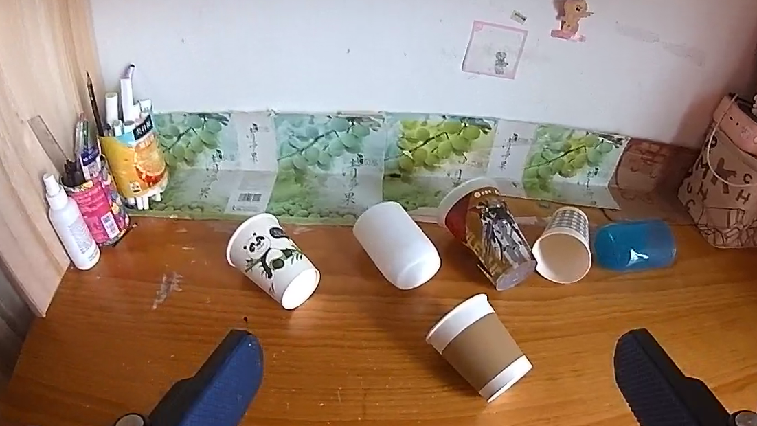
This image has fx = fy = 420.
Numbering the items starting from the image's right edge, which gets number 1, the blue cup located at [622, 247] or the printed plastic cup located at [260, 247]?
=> The blue cup
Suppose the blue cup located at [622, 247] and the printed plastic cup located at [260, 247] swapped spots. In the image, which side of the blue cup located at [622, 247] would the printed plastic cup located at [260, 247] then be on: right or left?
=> Right
